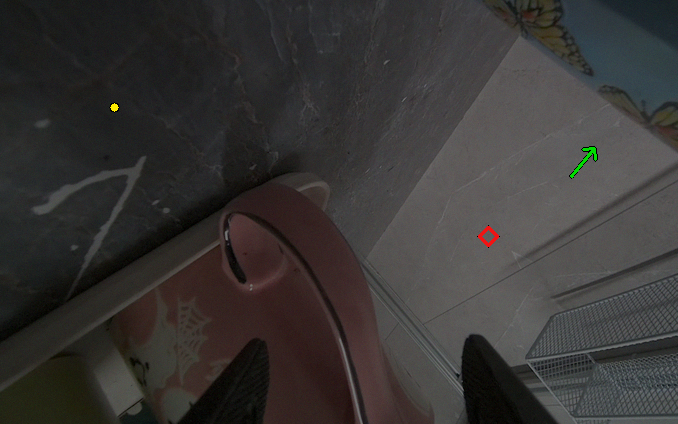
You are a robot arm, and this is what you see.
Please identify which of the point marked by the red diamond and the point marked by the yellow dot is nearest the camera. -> the point marked by the yellow dot
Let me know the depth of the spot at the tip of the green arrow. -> 350 mm
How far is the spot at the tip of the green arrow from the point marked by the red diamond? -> 230 mm
